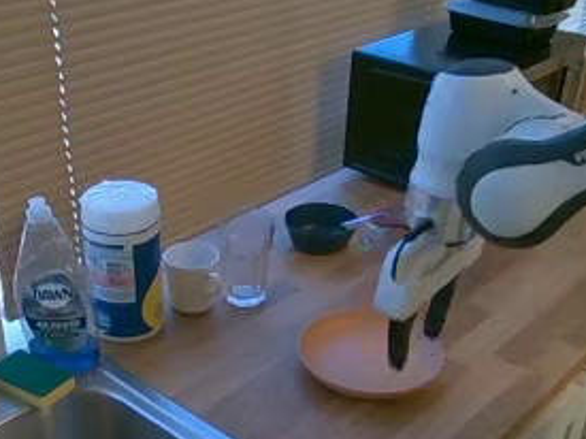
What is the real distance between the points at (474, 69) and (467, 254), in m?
0.240
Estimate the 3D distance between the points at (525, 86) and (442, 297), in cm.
28.6
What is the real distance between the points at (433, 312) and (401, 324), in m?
0.105
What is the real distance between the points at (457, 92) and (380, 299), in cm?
22.2
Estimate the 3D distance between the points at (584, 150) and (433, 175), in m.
0.183
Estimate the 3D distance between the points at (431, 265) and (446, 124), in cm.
15.5
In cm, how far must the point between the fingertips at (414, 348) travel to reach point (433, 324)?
4.2
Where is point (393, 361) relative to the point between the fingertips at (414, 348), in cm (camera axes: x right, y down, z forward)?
-3.4, 1.2, -3.5
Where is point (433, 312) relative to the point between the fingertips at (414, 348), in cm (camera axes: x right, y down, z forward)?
2.5, -4.3, 0.9
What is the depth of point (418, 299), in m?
0.910
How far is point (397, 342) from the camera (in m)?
0.963
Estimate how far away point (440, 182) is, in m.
0.865
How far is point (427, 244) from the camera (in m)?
0.887
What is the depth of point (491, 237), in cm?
77.0
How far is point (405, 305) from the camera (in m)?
0.888
